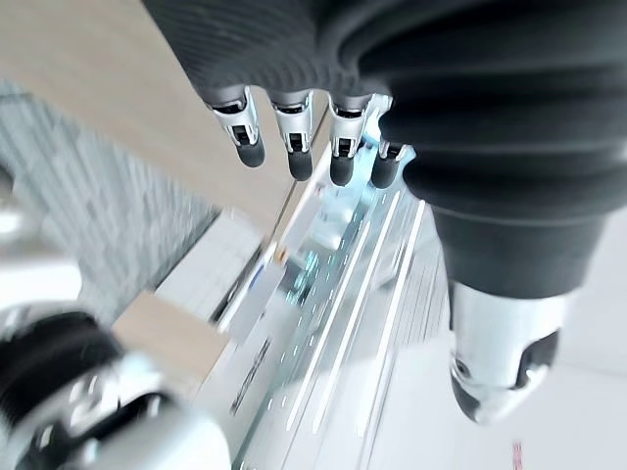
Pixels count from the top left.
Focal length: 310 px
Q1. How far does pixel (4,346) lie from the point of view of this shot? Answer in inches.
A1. About 7.5 in.

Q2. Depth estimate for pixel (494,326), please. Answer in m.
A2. About 0.072 m.

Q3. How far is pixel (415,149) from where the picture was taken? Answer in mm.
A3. About 67 mm.

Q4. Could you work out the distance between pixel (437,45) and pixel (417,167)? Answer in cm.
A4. About 2.6 cm.

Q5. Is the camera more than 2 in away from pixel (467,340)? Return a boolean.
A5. True

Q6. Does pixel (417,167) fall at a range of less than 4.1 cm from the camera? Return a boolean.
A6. False

